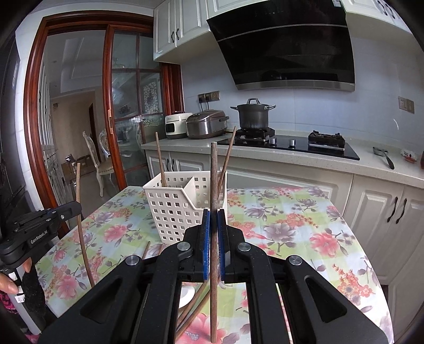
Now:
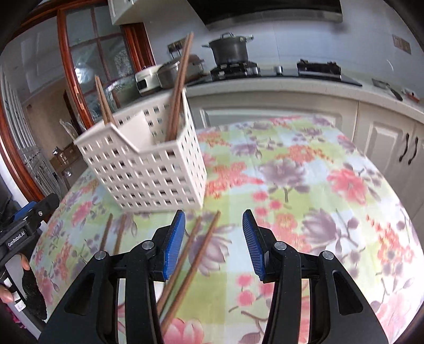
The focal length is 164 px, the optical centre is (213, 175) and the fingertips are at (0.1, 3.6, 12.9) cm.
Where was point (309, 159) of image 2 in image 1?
[300, 224]
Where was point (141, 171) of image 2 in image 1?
[191, 220]
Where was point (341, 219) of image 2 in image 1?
[313, 265]
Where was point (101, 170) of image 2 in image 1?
[159, 211]
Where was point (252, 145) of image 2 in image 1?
[261, 210]
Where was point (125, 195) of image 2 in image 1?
[170, 231]
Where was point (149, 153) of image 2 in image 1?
[201, 211]
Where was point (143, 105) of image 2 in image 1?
[195, 173]
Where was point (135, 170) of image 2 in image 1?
[187, 218]
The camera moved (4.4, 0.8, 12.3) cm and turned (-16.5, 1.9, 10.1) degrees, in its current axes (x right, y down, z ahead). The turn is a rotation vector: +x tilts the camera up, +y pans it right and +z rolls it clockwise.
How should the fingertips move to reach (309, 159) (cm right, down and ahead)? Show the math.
Match in image 1: (300, 224)
Lens distortion: too large to triangulate
Estimated depth ≈ 25.8 cm
Right of the camera ≈ 17.4 cm
Down from the camera ≈ -2.8 cm
Offset = (right, down, depth) − fingertips = (17.4, -2.8, 25.8) − (0.1, 3.6, 12.9) = (17.3, -6.4, 12.9) cm
Between the fingers? no
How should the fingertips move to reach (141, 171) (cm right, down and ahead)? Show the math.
Match in image 1: (191, 220)
Lens distortion: too large to triangulate
Estimated depth ≈ 18.3 cm
Right of the camera ≈ -8.6 cm
Down from the camera ≈ -0.4 cm
Offset = (right, down, depth) − fingertips = (-8.6, -0.4, 18.3) − (0.1, 3.6, 12.9) = (-8.7, -4.0, 5.4) cm
Between the fingers? no
